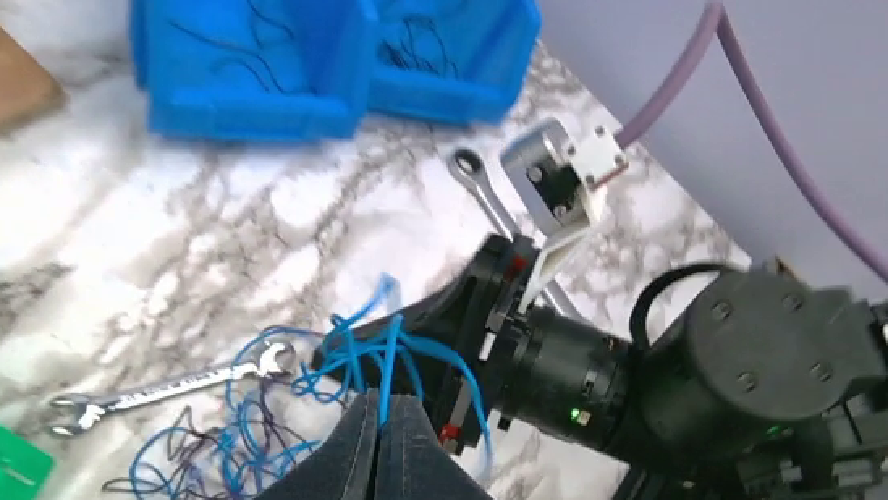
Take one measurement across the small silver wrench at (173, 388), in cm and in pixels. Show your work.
Actual span ≈ 12.5 cm
Edge pixels: (75, 413), (281, 362)
Span in pixels = √((281 - 75)² + (413 - 362)²) = 212 px
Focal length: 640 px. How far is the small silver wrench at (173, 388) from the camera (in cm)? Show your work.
Distance = focal length × actual span / span in pixels = 640 × 12.5 / 212 = 37.7 cm
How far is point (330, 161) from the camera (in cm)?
51.4
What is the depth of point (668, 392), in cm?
24.9
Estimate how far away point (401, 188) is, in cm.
53.3
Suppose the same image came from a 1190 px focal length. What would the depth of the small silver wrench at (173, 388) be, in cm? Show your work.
Distance = focal length × actual span / span in pixels = 1190 × 12.5 / 212 = 70.2 cm
